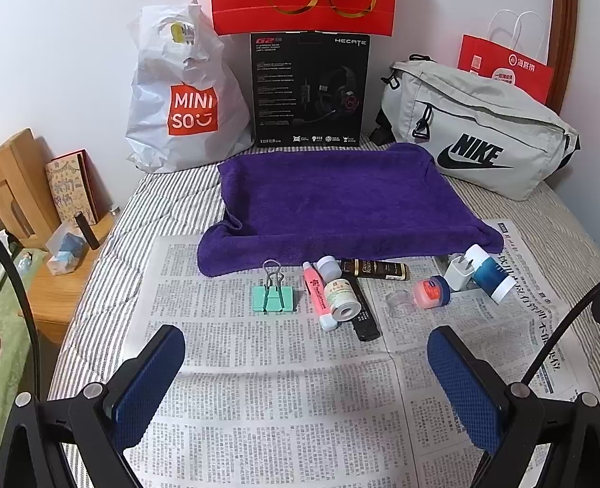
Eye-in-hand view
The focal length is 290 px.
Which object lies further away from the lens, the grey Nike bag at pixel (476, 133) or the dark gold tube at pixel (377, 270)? grey Nike bag
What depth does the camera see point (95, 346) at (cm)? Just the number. 25.5
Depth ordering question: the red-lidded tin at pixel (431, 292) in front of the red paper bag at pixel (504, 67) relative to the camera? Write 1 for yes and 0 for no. 1
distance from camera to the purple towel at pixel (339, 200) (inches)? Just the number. 16.8
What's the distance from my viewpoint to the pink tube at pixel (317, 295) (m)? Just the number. 0.298
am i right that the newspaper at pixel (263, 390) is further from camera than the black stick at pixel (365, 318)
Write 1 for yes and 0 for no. 0
